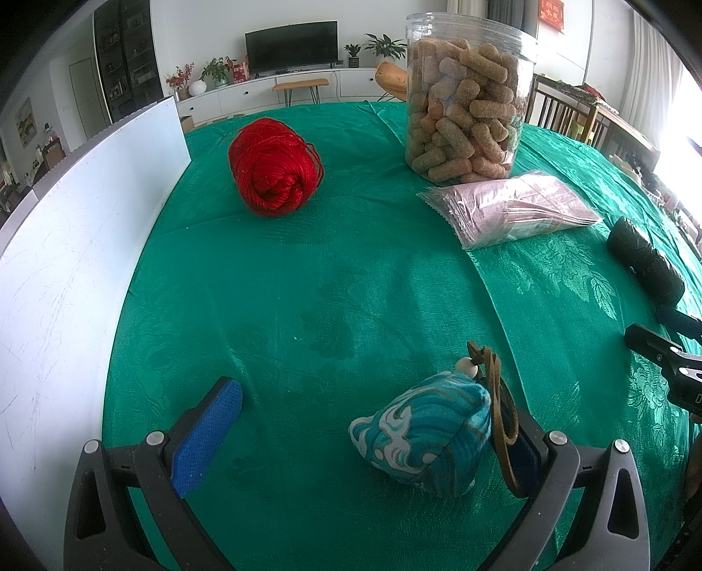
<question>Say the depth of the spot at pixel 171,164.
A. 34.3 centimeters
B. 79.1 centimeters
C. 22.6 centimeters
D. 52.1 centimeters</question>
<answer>C</answer>
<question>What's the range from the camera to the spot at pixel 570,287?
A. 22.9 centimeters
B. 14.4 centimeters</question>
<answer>B</answer>
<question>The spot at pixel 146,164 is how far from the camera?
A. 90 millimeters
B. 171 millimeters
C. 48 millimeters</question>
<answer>B</answer>
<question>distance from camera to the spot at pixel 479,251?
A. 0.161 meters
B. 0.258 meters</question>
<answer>A</answer>
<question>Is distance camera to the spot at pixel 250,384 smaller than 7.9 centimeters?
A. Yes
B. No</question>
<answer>B</answer>
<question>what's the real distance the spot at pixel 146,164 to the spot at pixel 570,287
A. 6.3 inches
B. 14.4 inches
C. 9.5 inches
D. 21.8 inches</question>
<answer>B</answer>
